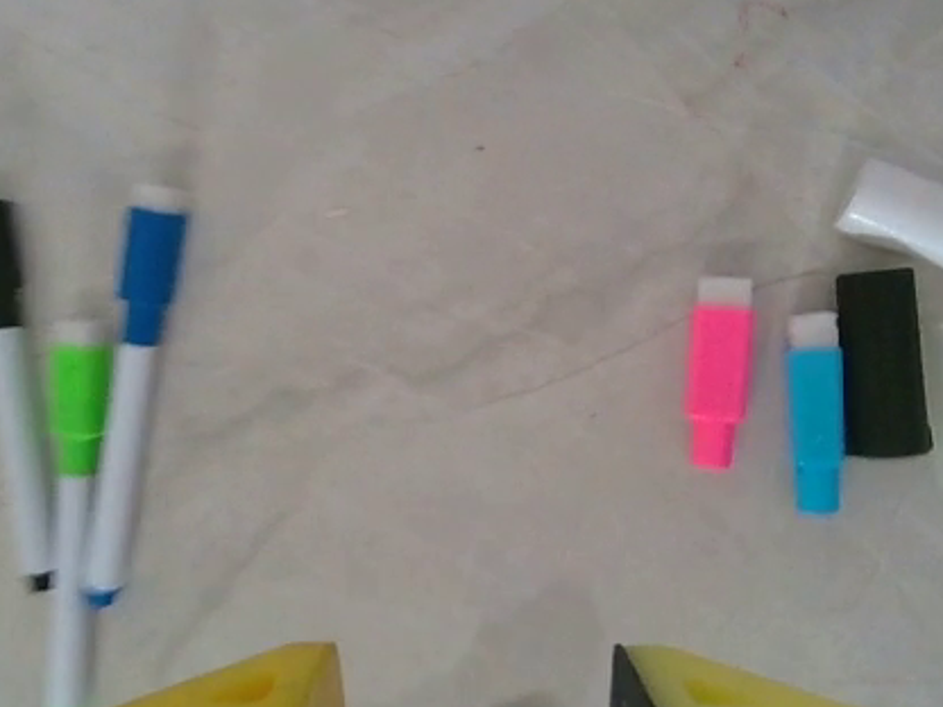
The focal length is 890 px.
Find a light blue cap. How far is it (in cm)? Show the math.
Pixel: (814, 406)
Edges: (812, 313), (818, 513)
Size in the image = sqrt((818 - 812)^2 + (513 - 313)^2) = 200 px
True size ≈ 4.2 cm
Depth = focal length * true size / size in the image = 890 * 4.2 / 200 = 18.7 cm
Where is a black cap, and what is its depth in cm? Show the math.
Pixel: (882, 359)
Edges: (873, 270), (890, 457)
Size in the image = sqrt((890 - 873)^2 + (457 - 270)^2) = 188 px
True size ≈ 3.8 cm
Depth = focal length * true size / size in the image = 890 * 3.8 / 188 = 18.0 cm
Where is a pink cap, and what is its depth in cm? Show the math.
Pixel: (719, 372)
Edges: (713, 470), (725, 278)
Size in the image = sqrt((725 - 713)^2 + (470 - 278)^2) = 192 px
True size ≈ 4.1 cm
Depth = focal length * true size / size in the image = 890 * 4.1 / 192 = 19.0 cm
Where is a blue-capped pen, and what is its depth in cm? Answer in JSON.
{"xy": [139, 377], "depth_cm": 22.9}
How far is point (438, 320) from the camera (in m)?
0.21
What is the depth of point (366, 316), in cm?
21.9
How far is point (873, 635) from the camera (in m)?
0.19
